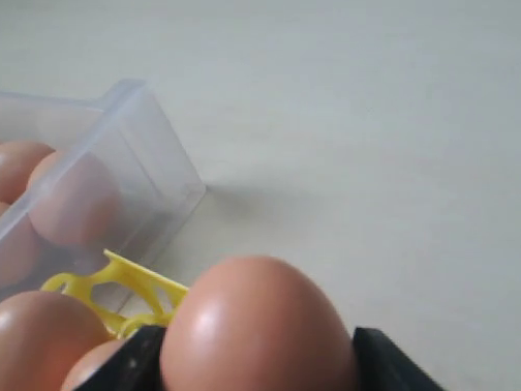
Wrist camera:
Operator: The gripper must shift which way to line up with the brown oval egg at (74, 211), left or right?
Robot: Left
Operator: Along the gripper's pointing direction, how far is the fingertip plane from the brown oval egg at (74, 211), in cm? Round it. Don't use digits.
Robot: Eleven centimetres
